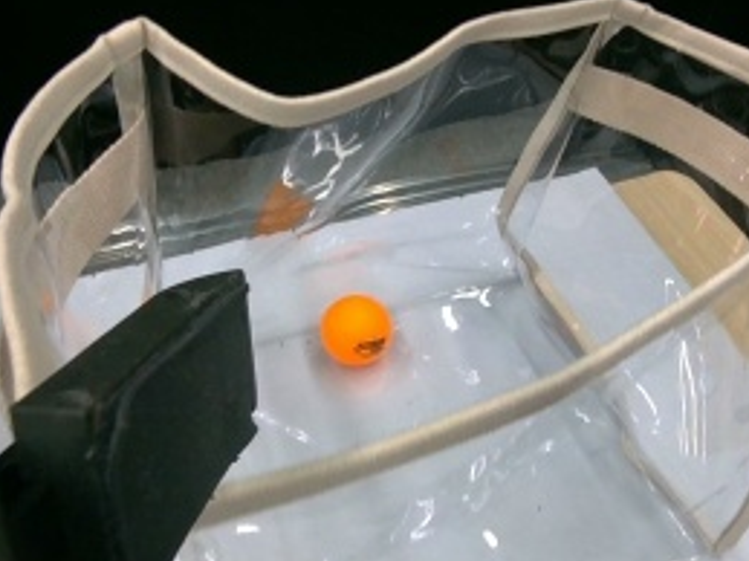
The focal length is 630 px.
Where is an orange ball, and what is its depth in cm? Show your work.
Position in the image: (357, 328)
Endpoints: (322, 331), (391, 331)
Size in pixels = 391 − 322 = 69 px
Physical size ≈ 3.9 cm
Distance from the camera = focal length × physical size ÷ size in pixels = 630 × 3.9 ÷ 69 = 35.6 cm
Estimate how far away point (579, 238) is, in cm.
45.5
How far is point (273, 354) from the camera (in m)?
0.366
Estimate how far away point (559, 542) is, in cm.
31.1
